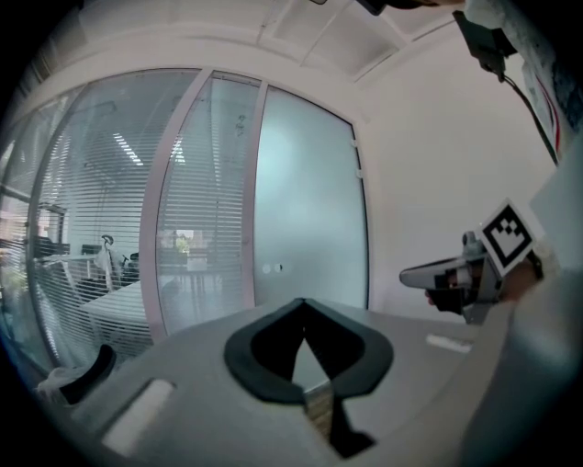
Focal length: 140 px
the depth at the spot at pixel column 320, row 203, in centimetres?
82.1
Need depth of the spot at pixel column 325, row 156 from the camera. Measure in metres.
0.880
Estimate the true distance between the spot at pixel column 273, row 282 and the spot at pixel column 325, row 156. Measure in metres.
0.875
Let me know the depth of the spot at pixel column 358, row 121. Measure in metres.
1.085
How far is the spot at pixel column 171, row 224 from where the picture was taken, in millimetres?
471
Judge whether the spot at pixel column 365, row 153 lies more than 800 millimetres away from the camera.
Yes.
